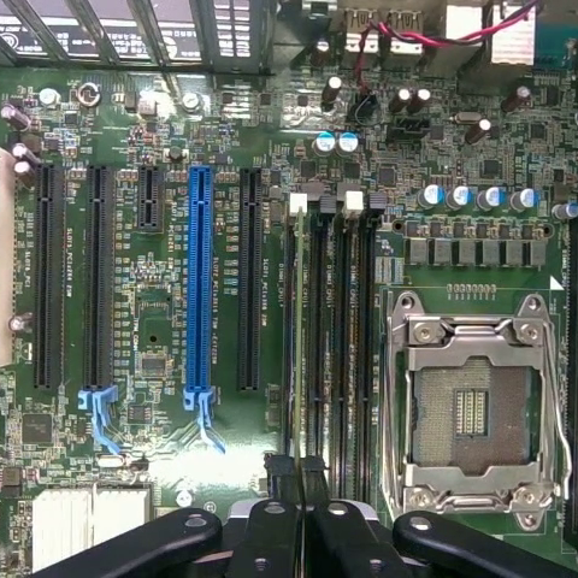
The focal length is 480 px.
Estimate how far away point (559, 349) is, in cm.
20.7
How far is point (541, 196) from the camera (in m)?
0.207
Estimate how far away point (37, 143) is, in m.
0.195
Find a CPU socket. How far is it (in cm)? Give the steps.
Pixel: (472, 436)
Edge pixels: (474, 511), (478, 316)
Size in pixels = √((478 − 474)² + (511 − 316)²) = 195 px
Actual size ≈ 8.3 cm
Distance = focal length × actual size / size in pixels = 480 × 8.3 / 195 = 20.4 cm
